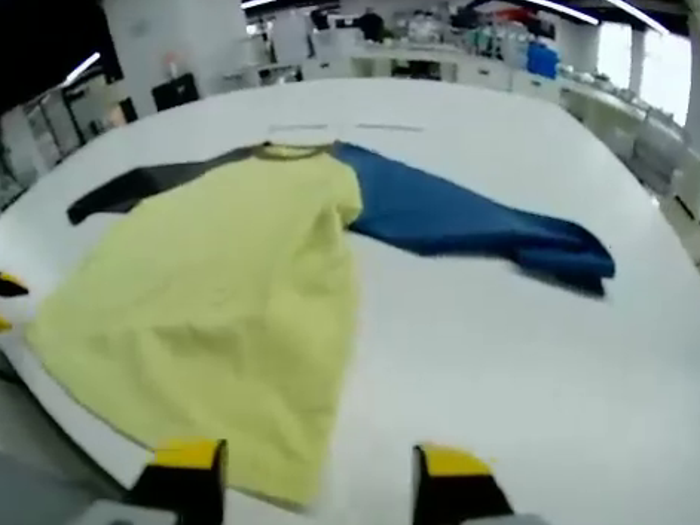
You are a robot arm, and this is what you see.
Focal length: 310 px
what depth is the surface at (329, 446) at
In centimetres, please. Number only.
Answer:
14.3
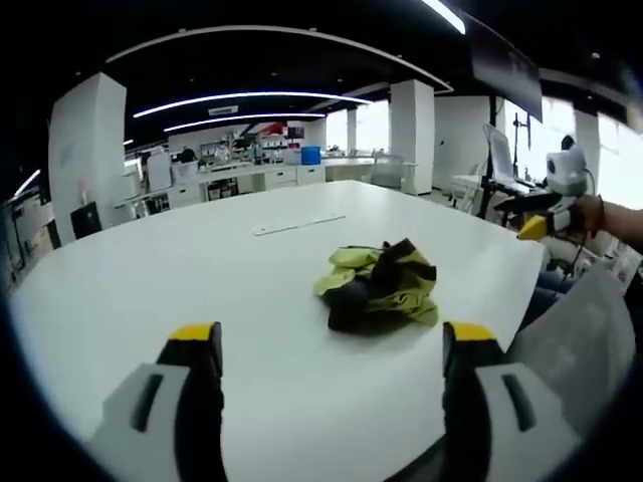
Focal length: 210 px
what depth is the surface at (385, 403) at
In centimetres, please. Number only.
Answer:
16.0
